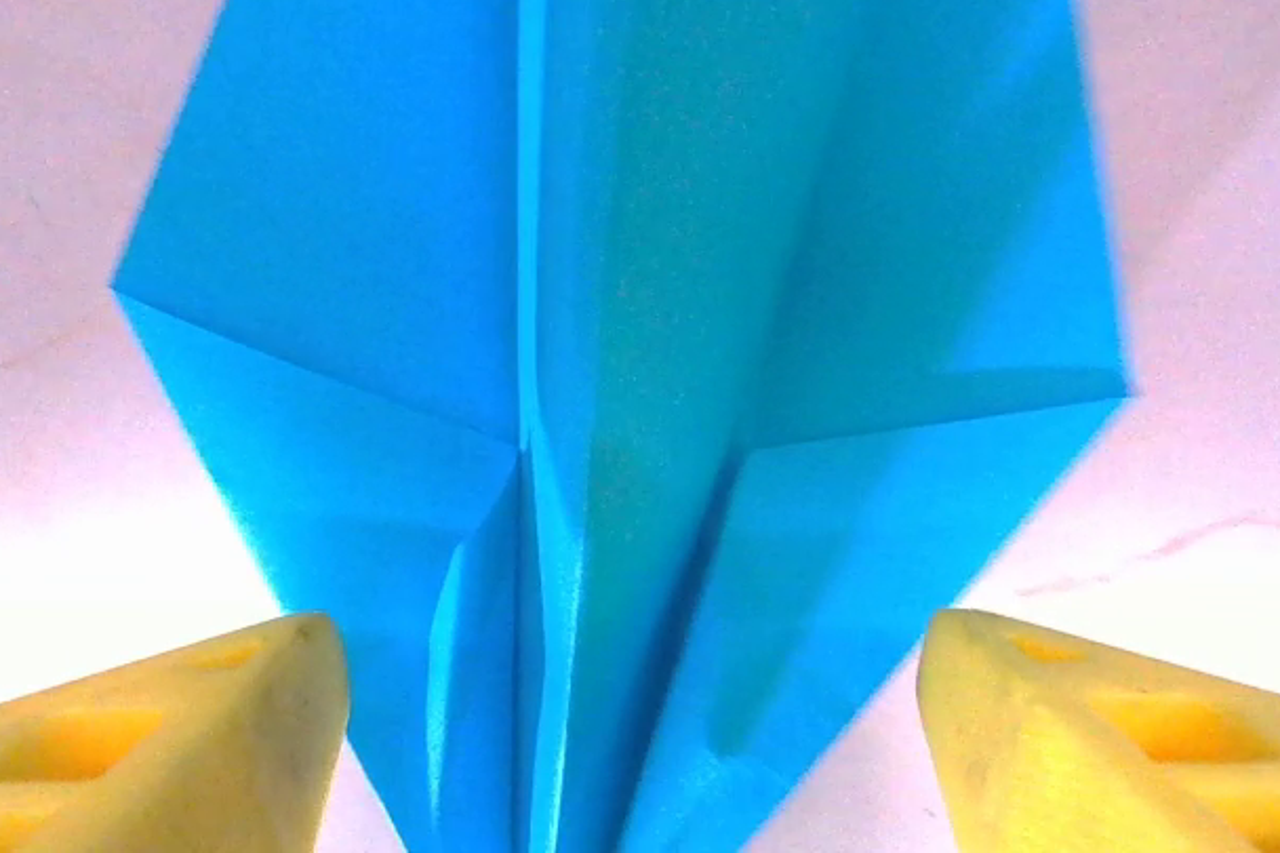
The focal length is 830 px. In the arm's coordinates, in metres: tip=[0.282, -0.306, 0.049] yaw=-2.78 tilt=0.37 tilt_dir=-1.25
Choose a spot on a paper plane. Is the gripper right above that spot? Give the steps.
Paper plane: pixel (641, 367)
Going straight down, the gripper lands at: (629, 597)
Offset right in the image ≈ 0.002 m
Offset up in the image ≈ 0.030 m
Image right, in the arm's axes = (cos(yaw), sin(yaw)) = (cos(-2.78), sin(-2.78)) = (-0.935, -0.354)
Image up, in the arm's axes = (-sin(yaw), cos(yaw)) = (0.354, -0.935)
Move = offset right × image right + offset up × image up = 0.002 × (-0.935, -0.354) + 0.030 × (0.354, -0.935) = (0.009, -0.029) m
Goal = tip + move = (0.282, -0.306) + (0.009, -0.029) = (0.291, -0.335) m
Length of the move = √(0.009² + (-0.029)²) = 0.030 m
Lined up (within 0.02 m)? 0.030 ≥ 0.02, so no
